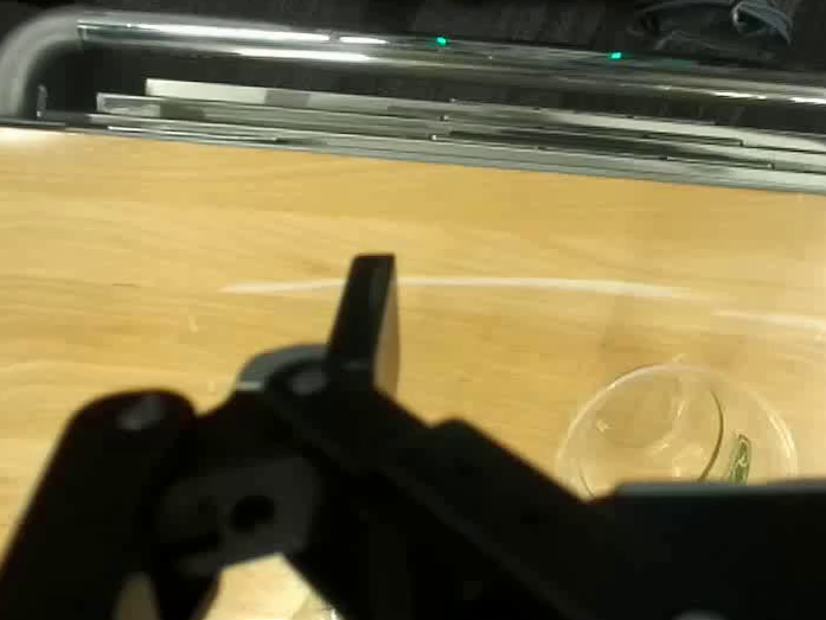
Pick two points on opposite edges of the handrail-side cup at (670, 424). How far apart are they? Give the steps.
True size ≈ 11.0 cm
Endpoints: (566, 433), (778, 416)
Size in the image = √((778 − 566)² + (433 − 416)²) = 213 px
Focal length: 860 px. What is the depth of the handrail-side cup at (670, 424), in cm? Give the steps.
Distance from the camera = focal length × true size / size in the image = 860 × 11.0 / 213 = 44.4 cm
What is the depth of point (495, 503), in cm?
8.6
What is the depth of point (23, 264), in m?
0.439
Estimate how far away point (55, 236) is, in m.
0.437
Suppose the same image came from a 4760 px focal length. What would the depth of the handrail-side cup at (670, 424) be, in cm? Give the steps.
Distance from the camera = focal length × true size / size in the image = 4760 × 11.0 / 213 = 245.8 cm
